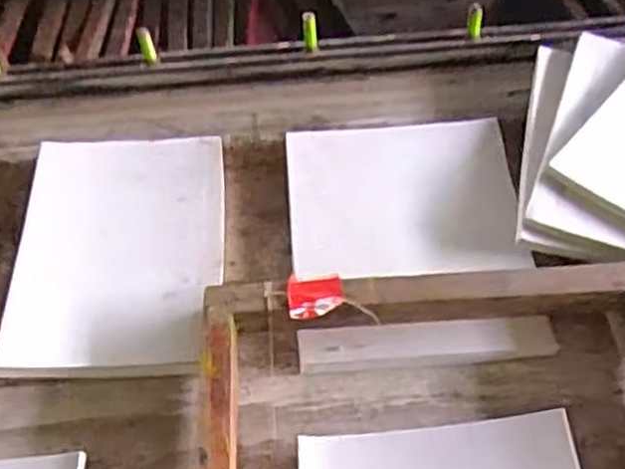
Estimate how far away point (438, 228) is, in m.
0.758
